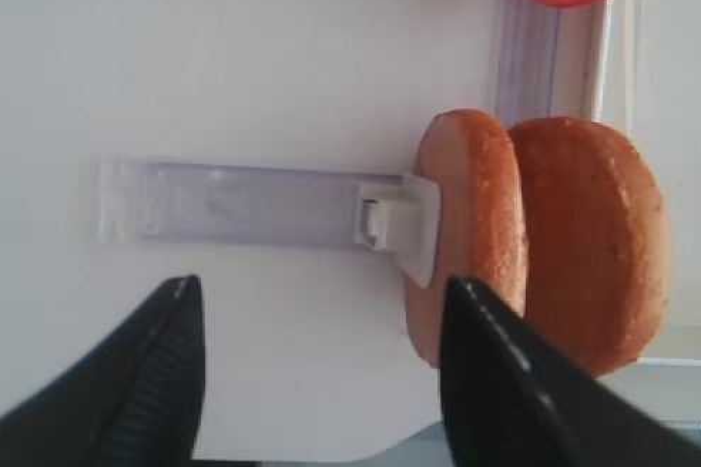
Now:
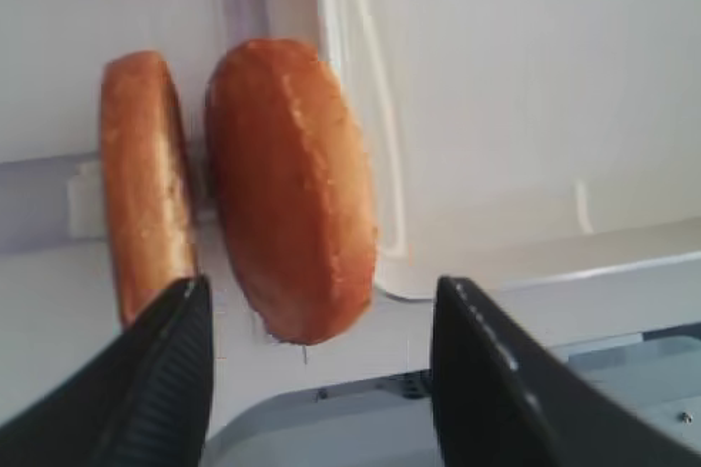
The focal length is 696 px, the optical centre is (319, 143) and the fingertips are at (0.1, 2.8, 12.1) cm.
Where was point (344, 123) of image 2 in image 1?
[660, 209]
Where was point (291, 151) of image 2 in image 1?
[609, 224]
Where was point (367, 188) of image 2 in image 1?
[669, 267]
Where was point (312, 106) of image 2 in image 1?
[635, 190]
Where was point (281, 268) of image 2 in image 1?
[554, 314]
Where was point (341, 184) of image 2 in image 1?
[652, 260]
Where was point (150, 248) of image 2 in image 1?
[504, 284]
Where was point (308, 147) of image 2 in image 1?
[630, 224]
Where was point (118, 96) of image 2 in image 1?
[486, 153]
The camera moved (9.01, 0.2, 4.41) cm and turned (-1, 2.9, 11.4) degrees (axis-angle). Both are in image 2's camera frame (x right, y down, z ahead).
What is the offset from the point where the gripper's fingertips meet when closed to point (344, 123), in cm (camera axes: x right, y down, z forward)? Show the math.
Same point in image 1: (660, 209)
Lens distortion: small
With the camera's turn undone = (660, 209) rotated by (1, -2.9, -11.4) degrees = (622, 132)
Shift in x = 622 - 344 = 278 px
Pixels from centre = 622 - 319 = 303 px
Depth = (focal length * move right - pixels from centre * move ahead) / shift = (696 * 9.01 - 303 * 4.41) / 278 = (6270.96 - 1336.23) / 278 = 4934.73 / 278 = 17.8 cm
Right of the camera = (x - centre x) * depth / focal length = (344 - 319) * 17.8 / 696 = 0.6 cm
Down from the camera = (y - centre y) * depth / focal length = (123 - 143) * 17.8 / 696 = -0.5 cm
From the fingertips = (right, down, depth) - fingertips = (0.6, -0.5, 17.8) - (0.1, 2.8, 12.1) = (0.5, -3.3, 5.7) cm
Between the fingers? no
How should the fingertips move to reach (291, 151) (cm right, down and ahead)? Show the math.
Same point in image 1: (609, 224)
Lens distortion: small
With the camera's turn undone = (609, 224) rotated by (1, -2.9, -11.4) degrees = (577, 156)
Shift in x = 577 - 291 = 286 px
Pixels from centre = 577 - 319 = 258 px
Depth = (focal length * move right - pixels from centre * move ahead) / shift = (696 * 9.01 - 258 * 4.41) / 286 = (6270.96 - 1137.78) / 286 = 5133.18 / 286 = 17.9 cm
Right of the camera = (x - centre x) * depth / focal length = (291 - 319) * 17.9 / 696 = -0.7 cm
Down from the camera = (y - centre y) * depth / focal length = (151 - 143) * 17.9 / 696 = 0.2 cm
From the fingertips = (right, down, depth) - fingertips = (-0.7, 0.2, 17.9) - (0.1, 2.8, 12.1) = (-0.8, -2.6, 5.8) cm
Between the fingers? no
